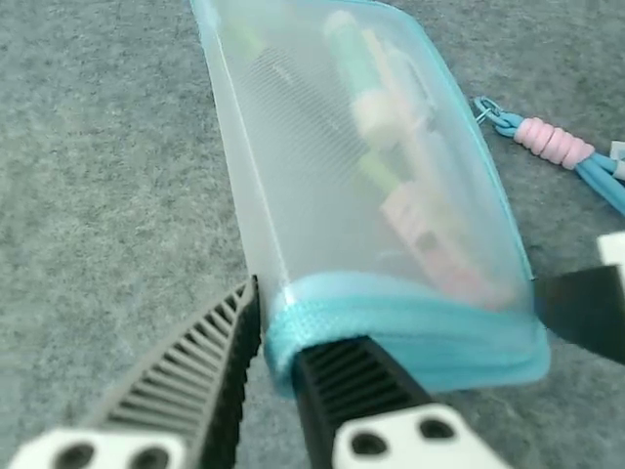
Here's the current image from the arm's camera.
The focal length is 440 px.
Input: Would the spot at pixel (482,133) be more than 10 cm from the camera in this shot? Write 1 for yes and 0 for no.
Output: 1
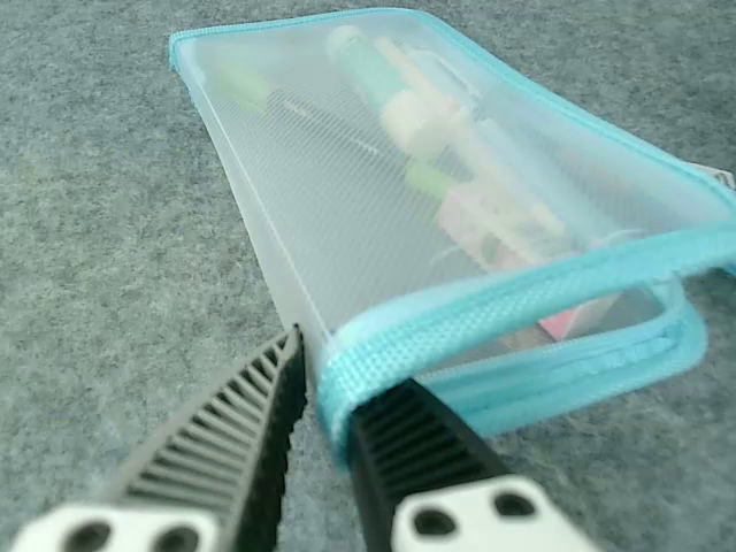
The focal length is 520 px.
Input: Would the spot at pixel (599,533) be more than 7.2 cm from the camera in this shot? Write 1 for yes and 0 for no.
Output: 1
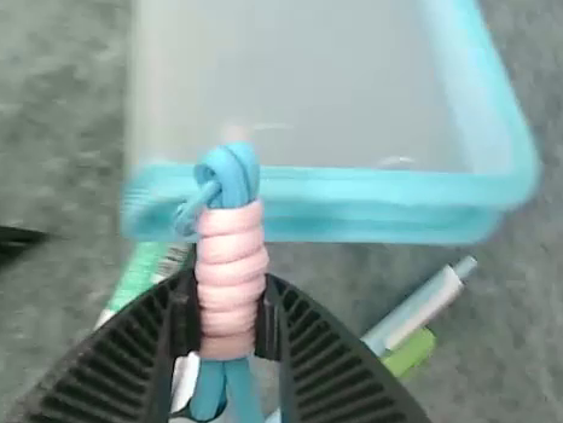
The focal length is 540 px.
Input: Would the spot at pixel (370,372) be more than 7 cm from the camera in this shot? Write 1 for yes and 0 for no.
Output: 1
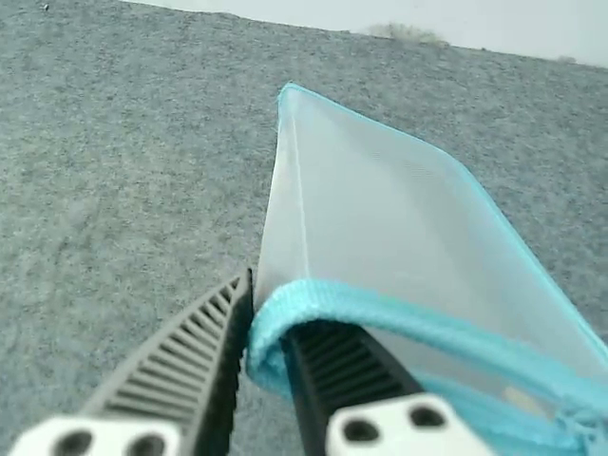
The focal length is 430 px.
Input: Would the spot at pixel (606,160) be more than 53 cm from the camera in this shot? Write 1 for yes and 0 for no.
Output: 0
